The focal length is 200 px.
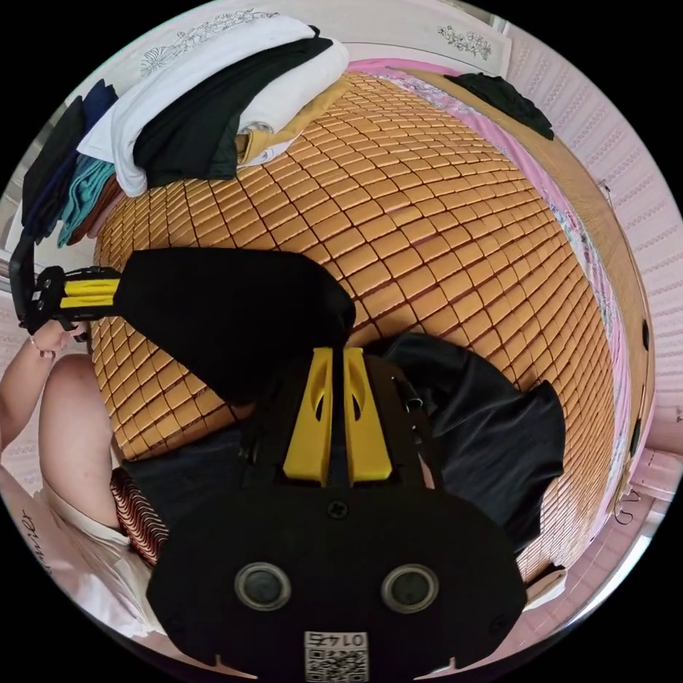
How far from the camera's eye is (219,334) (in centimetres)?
19.9

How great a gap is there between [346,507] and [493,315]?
0.262 meters

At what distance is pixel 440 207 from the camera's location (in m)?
0.223

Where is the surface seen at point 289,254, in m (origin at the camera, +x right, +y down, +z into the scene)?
(-0.057, -0.096, 0.209)

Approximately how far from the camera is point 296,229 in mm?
218

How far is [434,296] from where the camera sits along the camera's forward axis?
0.210 metres

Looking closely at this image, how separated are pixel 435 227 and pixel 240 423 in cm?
32.6

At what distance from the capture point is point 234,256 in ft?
0.681

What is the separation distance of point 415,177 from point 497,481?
43.7cm

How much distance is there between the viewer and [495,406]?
0.185m

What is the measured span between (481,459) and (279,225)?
1.239 feet

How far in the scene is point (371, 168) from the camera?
0.229 metres

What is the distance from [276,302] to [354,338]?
0.089 meters

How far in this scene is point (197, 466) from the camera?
18.4cm

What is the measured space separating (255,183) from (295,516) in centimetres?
34.9

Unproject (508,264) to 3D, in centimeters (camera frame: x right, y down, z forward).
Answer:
(23.6, -11.1, 22.1)

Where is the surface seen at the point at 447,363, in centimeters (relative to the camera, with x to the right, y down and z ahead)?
(10.6, 2.1, 18.6)

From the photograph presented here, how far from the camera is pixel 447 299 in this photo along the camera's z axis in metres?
0.211
